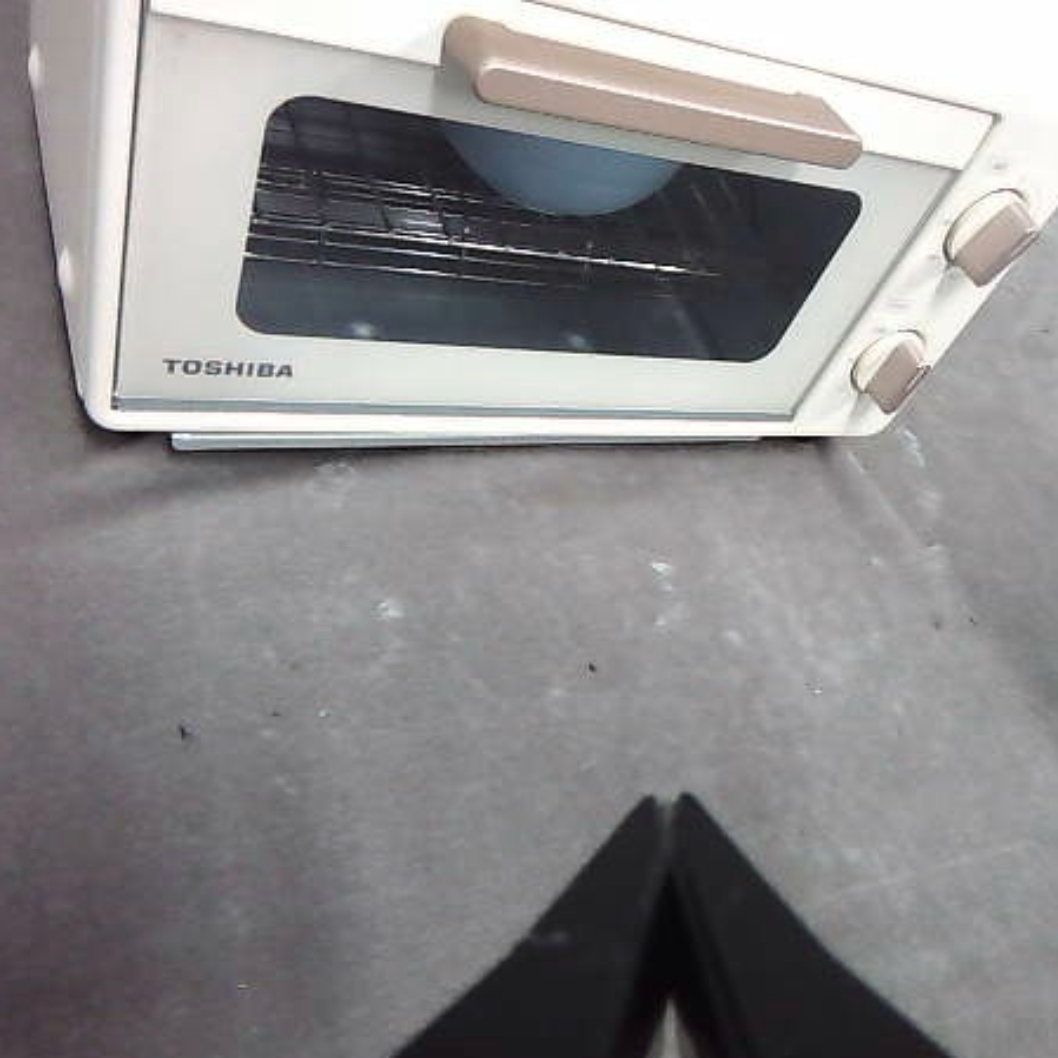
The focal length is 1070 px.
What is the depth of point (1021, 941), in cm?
42.4
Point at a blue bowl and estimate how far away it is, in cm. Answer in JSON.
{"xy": [561, 177], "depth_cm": 36.1}
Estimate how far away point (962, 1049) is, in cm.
38.3
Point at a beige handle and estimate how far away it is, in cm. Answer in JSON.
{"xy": [524, 71], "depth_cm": 28.8}
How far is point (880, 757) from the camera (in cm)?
45.5
